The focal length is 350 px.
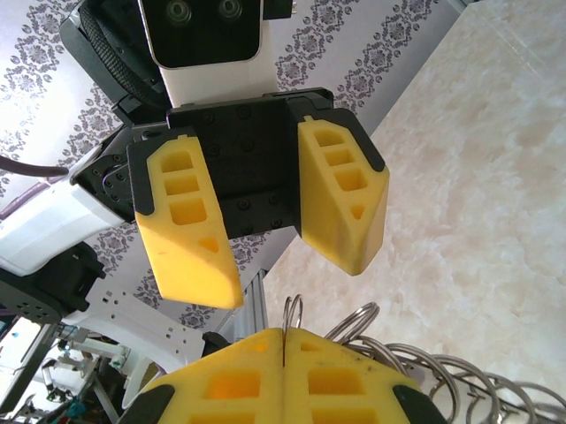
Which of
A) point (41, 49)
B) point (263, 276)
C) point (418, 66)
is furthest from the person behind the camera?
point (263, 276)

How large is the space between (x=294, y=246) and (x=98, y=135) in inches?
18.41

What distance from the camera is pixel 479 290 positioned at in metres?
0.344

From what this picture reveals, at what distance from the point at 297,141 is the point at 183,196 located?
0.185 feet

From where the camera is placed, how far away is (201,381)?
6.6 cm

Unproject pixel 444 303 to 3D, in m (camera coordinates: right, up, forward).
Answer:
(0.174, -0.095, 0.373)

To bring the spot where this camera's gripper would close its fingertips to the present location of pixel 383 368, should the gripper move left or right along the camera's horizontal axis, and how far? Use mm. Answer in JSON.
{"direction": "right", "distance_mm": 19}

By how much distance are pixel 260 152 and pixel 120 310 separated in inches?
15.84

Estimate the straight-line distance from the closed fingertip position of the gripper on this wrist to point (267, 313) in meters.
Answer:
0.655

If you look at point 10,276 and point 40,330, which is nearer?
point 10,276

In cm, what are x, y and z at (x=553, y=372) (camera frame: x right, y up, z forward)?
(20.4, -11.9, 26.1)

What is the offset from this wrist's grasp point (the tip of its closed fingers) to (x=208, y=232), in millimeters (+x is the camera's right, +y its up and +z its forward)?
(-23, 30, 11)

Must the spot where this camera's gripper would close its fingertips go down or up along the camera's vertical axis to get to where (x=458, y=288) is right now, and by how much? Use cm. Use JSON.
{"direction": "down", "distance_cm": 4.2}

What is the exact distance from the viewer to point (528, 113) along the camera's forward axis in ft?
1.312

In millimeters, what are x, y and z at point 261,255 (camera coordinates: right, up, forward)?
(-54, -99, 865)

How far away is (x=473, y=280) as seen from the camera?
14.03 inches

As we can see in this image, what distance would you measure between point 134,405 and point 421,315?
15.23 inches

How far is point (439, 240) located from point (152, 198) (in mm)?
389

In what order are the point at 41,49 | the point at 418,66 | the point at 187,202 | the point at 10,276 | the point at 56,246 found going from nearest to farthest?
1. the point at 187,202
2. the point at 56,246
3. the point at 10,276
4. the point at 41,49
5. the point at 418,66

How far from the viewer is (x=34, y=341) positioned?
0.926m

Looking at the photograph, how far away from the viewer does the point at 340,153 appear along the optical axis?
133 millimetres

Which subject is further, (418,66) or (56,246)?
(418,66)

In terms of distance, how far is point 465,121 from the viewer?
48.9 centimetres

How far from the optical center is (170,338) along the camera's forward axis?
1.683ft

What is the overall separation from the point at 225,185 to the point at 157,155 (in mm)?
47

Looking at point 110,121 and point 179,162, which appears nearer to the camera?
point 179,162

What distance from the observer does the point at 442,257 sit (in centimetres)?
40.5
